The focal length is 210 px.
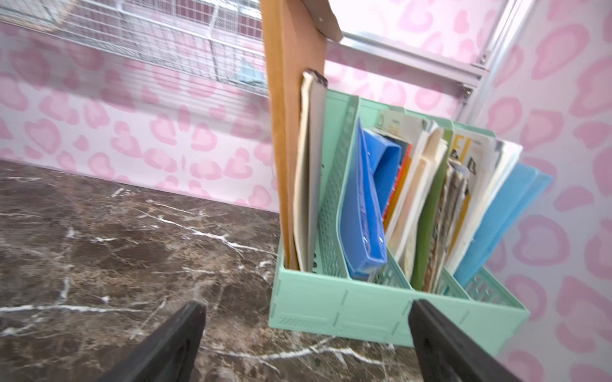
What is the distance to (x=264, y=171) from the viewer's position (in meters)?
0.529

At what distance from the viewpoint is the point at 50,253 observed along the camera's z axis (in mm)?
297

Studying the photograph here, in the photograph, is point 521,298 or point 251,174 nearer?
point 521,298

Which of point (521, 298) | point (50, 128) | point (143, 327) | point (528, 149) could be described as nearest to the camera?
point (143, 327)

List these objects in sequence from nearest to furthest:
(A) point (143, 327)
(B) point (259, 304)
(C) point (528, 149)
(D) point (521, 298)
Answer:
(A) point (143, 327), (B) point (259, 304), (D) point (521, 298), (C) point (528, 149)

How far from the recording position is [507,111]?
15.69 inches

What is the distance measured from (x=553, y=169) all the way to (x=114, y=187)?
800mm

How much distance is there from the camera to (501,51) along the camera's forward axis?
16.36 inches

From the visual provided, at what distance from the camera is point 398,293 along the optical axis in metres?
0.253

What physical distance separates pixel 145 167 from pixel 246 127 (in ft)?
0.876

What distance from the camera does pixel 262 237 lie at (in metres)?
0.429

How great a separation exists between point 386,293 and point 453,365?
0.199 metres

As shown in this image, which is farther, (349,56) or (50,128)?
(50,128)

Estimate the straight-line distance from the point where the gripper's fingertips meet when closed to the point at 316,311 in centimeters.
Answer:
19.2

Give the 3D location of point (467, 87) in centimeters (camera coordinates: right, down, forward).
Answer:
(33.8, -20.1, 44.0)

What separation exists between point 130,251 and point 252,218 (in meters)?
0.217

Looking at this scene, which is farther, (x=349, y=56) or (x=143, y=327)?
(x=349, y=56)

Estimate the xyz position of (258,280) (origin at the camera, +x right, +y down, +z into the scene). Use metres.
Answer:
(-0.070, 0.130, 0.335)

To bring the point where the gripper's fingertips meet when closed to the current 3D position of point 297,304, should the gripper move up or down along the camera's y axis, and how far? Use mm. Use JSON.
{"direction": "down", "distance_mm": 77}

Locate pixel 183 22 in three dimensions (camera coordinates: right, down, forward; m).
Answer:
(-0.235, -0.310, 0.419)

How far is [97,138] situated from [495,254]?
846 millimetres

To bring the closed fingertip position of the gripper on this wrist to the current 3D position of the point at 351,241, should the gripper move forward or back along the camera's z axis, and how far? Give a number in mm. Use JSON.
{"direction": "forward", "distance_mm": 171}

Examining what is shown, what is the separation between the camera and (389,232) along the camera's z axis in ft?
0.997

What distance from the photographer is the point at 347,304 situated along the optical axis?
0.857ft

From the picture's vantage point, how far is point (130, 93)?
46.1 centimetres

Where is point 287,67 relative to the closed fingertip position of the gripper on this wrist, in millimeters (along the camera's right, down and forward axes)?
(-15, -153, 94)

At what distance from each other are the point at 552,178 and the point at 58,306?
60.1cm
